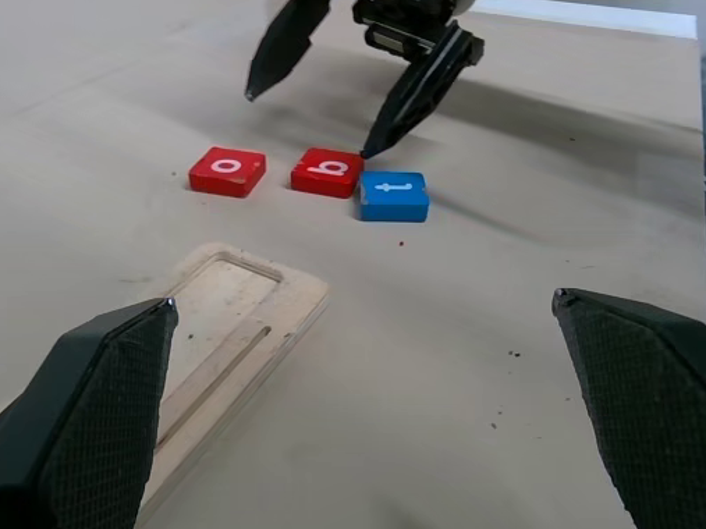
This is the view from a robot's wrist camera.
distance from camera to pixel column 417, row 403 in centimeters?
Approximately 17.0 cm.

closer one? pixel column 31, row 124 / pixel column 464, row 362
Pixel column 464, row 362.

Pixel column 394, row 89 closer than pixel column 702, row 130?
Yes.

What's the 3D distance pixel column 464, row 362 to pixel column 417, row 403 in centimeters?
Approximately 2.4 cm.

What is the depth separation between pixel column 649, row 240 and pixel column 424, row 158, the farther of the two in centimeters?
Approximately 5.1 cm.

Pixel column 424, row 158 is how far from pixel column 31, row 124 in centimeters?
Approximately 22.7 cm.

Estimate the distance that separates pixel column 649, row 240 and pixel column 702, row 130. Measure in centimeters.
Approximately 14.6 cm.

